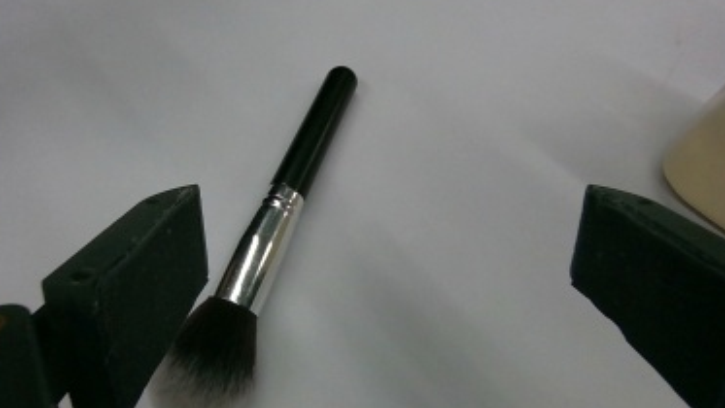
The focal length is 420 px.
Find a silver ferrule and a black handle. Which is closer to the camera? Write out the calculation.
Silver ferrule: at (253, 269), depth ≈ 15.4 cm
Black handle: at (298, 168), depth ≈ 18.0 cm
Compare the depths: 15.4 < 18.0
Answer: silver ferrule
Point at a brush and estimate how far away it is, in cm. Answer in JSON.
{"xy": [207, 368], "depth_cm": 13.4}
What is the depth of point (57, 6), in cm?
25.1
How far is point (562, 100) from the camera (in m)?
0.227
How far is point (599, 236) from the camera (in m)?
0.086
